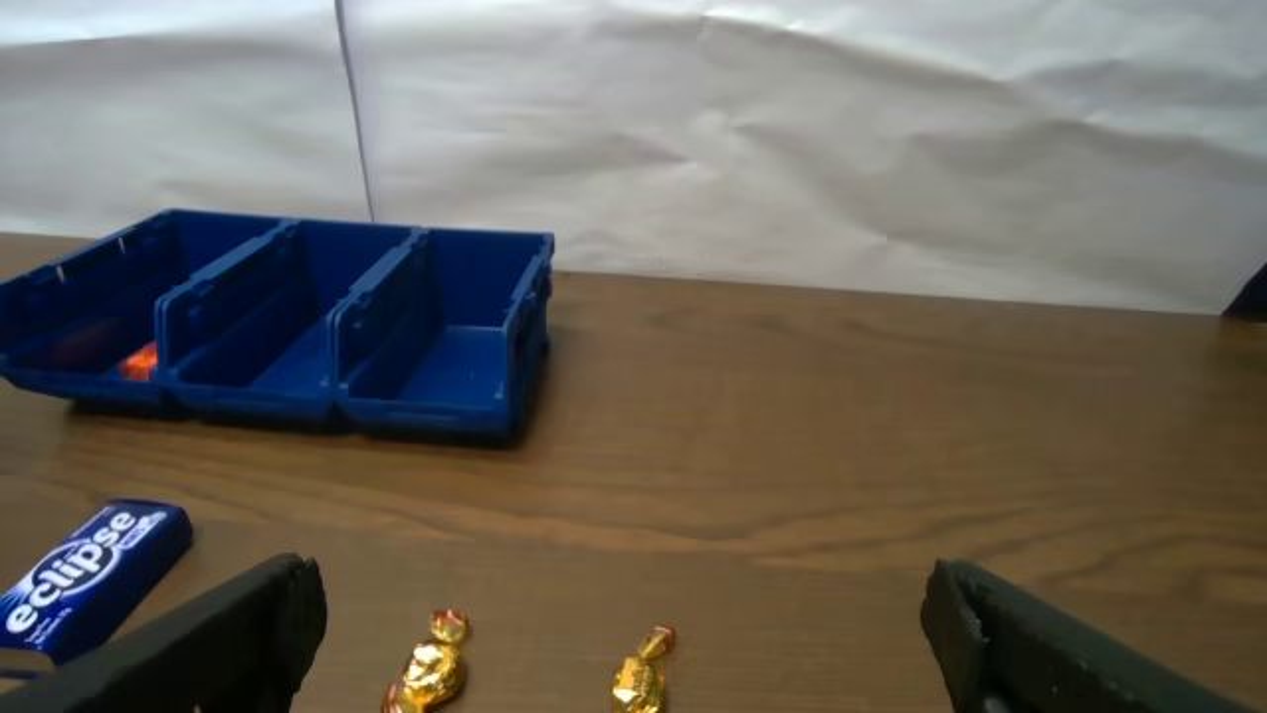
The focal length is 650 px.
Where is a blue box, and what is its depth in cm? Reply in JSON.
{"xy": [90, 571], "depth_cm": 26.4}
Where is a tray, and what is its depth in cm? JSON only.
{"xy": [297, 325], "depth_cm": 48.1}
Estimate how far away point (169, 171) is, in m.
0.594
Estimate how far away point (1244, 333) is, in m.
0.571
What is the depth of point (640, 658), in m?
0.268
